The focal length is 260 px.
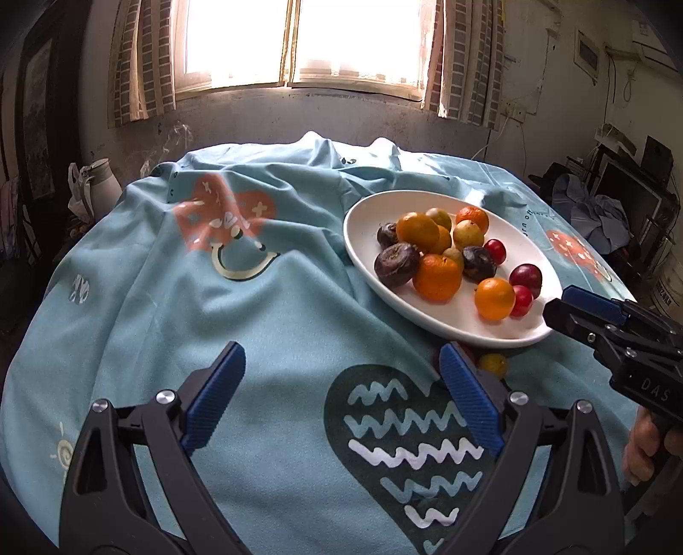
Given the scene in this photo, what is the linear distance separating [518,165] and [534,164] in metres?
0.122

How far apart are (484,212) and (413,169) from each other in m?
0.244

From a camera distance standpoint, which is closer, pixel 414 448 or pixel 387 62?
pixel 414 448

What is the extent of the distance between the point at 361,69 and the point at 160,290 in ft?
3.369

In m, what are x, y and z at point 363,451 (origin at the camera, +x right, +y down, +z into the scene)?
(0.013, 0.110, 0.131)

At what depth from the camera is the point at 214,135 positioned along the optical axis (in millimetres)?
892

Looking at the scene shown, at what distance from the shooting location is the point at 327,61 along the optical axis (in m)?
0.766

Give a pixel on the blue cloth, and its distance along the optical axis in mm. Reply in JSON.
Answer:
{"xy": [274, 325], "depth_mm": 197}

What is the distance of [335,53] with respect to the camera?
74.7cm

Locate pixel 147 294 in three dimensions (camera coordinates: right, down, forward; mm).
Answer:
(-173, 21, 186)

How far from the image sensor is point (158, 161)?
0.767 meters

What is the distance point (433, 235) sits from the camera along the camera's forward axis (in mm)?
231

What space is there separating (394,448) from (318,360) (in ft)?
0.260

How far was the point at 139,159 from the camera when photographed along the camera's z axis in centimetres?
83.2

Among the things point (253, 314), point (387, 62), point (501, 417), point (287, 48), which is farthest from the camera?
point (387, 62)

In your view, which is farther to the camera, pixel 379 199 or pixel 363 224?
pixel 379 199

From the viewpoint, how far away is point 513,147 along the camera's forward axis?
98.2 cm

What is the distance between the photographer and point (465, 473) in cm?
11.7
